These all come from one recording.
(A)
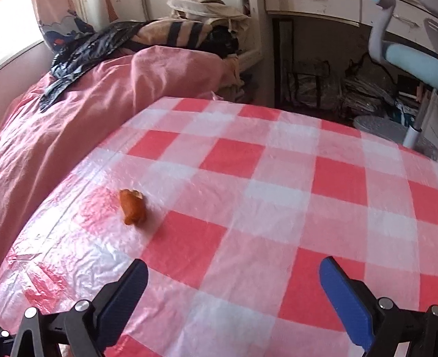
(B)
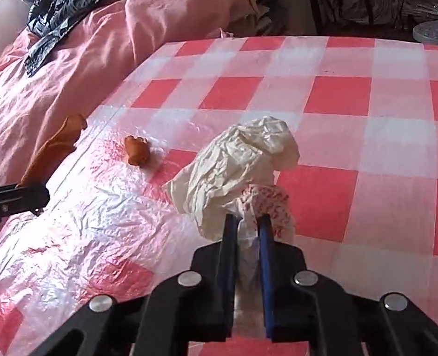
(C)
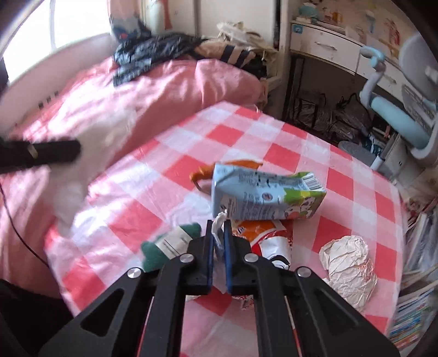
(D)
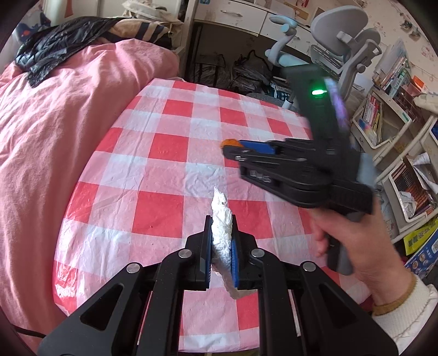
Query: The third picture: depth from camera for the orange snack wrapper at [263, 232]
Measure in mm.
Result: About 159 mm
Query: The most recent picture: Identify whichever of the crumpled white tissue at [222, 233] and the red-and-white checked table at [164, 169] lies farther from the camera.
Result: The red-and-white checked table
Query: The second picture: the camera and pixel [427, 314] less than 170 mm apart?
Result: Yes
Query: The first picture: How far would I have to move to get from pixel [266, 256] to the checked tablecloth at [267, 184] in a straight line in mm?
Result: About 70 mm
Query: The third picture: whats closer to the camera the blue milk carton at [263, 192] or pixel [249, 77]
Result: The blue milk carton at [263, 192]
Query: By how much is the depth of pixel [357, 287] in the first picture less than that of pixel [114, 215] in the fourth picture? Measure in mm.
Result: 95 mm
